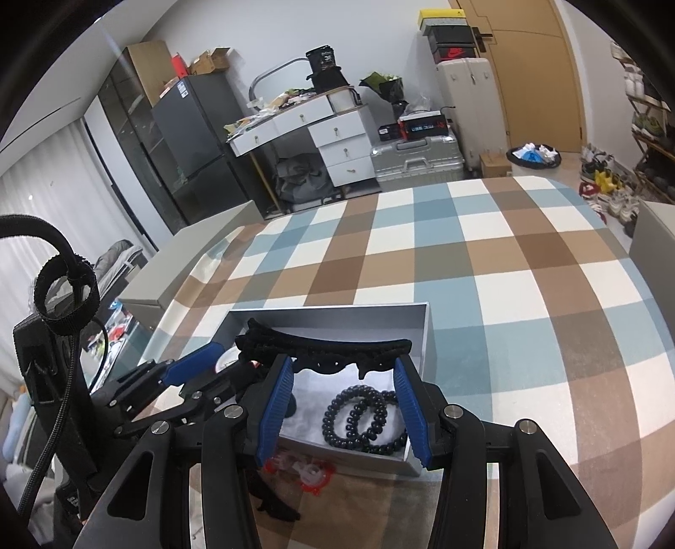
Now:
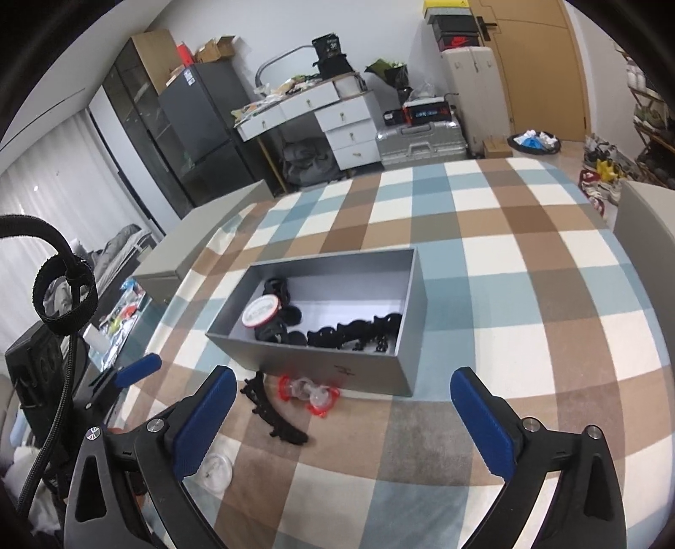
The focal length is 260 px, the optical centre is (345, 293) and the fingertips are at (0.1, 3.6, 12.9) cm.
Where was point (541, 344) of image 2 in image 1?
[565, 407]
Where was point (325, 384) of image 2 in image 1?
[319, 459]
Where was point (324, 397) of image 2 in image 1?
[318, 474]
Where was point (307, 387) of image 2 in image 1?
[298, 464]
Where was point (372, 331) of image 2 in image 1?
[373, 403]
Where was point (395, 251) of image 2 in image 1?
[404, 306]
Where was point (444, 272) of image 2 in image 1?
[456, 319]
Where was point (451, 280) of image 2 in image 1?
[464, 330]
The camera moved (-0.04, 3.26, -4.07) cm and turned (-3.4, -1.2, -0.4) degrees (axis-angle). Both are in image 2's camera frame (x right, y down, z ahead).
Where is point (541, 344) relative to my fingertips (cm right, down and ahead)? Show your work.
In image 1: (565, 407)
Lens distortion: too large to triangulate
Depth ≈ 16.1 cm
Right of the camera ≈ 15.6 cm
Down from the camera ≈ 4.1 cm
From the fingertips = (right, down, depth) - fingertips = (15.6, 4.1, 16.1) - (0.1, 3.6, 12.9) = (15.5, 0.5, 3.2) cm
Between the fingers? no
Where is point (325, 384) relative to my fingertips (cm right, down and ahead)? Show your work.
In image 1: (319, 459)
Lens distortion: too large to triangulate
Depth ≈ 20.5 cm
Right of the camera ≈ -1.6 cm
Down from the camera ≈ 7.4 cm
From the fingertips = (right, down, depth) - fingertips = (-1.6, 7.4, 20.5) - (0.1, 3.6, 12.9) = (-1.7, 3.8, 7.6) cm
Between the fingers? no
